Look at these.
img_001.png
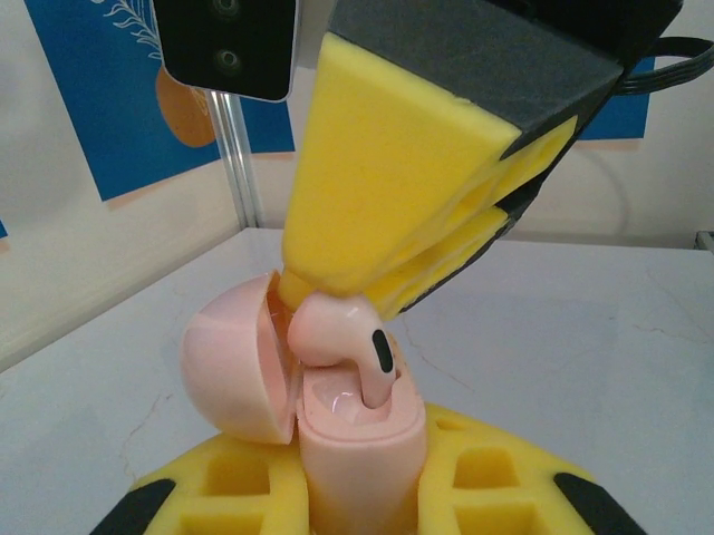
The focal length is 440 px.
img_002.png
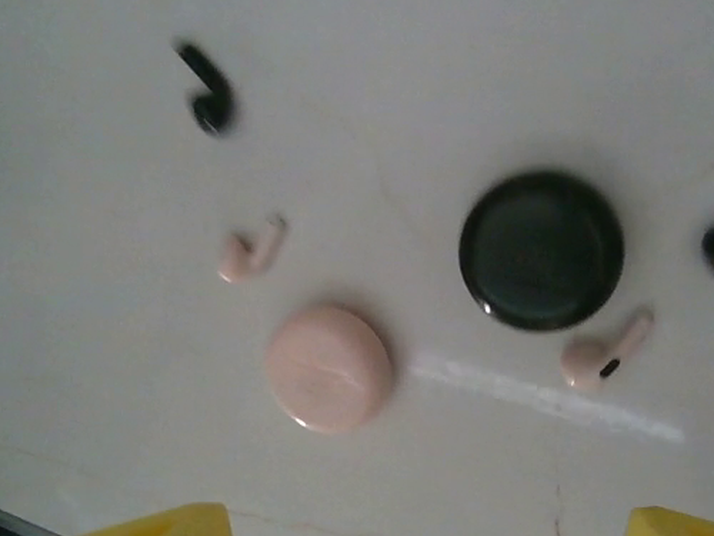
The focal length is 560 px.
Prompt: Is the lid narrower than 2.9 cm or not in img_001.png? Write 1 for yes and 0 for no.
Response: 1

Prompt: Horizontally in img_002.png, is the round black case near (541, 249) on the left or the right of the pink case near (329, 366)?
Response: right

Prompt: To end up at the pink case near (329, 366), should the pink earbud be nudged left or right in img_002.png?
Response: left

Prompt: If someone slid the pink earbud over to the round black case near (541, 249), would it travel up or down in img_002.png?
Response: up

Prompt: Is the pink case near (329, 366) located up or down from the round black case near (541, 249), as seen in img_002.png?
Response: down

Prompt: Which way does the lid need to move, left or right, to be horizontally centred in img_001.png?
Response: right

